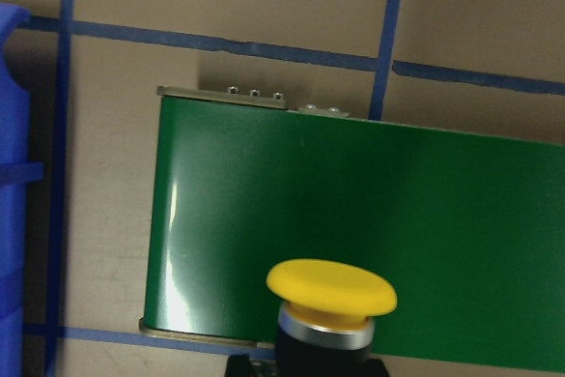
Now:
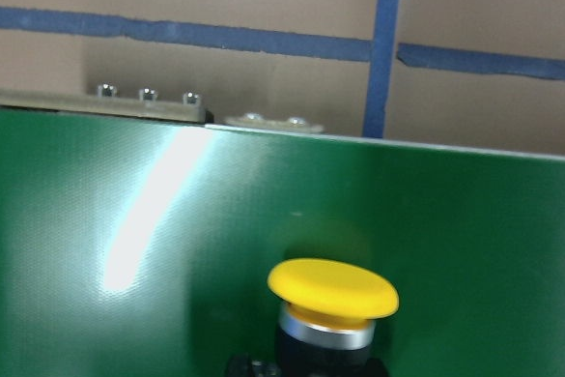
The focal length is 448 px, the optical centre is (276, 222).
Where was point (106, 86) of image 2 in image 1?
[213, 82]
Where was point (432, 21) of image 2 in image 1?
[414, 48]
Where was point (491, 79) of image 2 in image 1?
[450, 85]
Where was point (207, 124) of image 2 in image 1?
[288, 110]
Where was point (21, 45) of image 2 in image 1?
[159, 54]
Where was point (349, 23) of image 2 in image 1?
[363, 47]
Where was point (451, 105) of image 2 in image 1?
[424, 100]
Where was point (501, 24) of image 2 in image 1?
[458, 51]
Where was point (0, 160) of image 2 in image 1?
[177, 126]
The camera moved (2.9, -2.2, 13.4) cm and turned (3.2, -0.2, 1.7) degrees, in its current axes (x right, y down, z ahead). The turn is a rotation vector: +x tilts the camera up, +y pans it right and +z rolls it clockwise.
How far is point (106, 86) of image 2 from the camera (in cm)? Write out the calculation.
Match in image 1: (213, 82)
Lens distortion: small
Without the rotation = (213, 82) rotated by (-3.2, 0.2, -1.7) degrees = (212, 111)
Disparity in x = 212 − 106 = 106 px
Pixels from centre = 212 − 276 = -64 px
Depth = (focal length × move right − pixels from centre × move ahead) / disparity = (448 × 2.9 − (-64) × 13.4) / 106 = (1299.2 − (-857.6)) / 106 = 2156.8 / 106 = 20.3 cm
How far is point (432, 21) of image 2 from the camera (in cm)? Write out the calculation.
Match in image 1: (414, 48)
Lens distortion: small
Without the rotation = (414, 48) rotated by (-3.2, 0.2, -1.7) degrees = (408, 72)
Disparity in y = 72 − 21 = 51 px
Pixels from centre = 72 − 222 = -150 px
Depth = (focal length × move down − pixels from centre × move ahead) / disparity = (448 × (-2.2) − (-150) × 13.4) / 51 = (-985.6 − (-2010)) / 51 = 1024.4 / 51 = 20.1 cm
